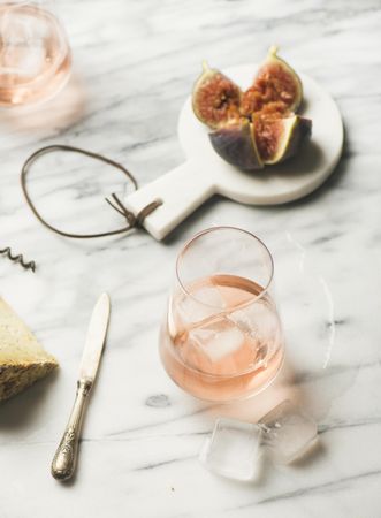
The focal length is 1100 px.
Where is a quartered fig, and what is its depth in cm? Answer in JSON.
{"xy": [253, 114], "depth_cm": 93.2}
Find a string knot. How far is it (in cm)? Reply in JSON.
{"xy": [129, 214], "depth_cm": 90.8}
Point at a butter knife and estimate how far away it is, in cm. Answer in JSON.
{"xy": [83, 390], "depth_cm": 83.3}
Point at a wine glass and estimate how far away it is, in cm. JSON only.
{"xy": [222, 317], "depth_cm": 77.4}
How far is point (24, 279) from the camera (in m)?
0.894
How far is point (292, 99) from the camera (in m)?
0.949
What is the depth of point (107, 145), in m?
0.960
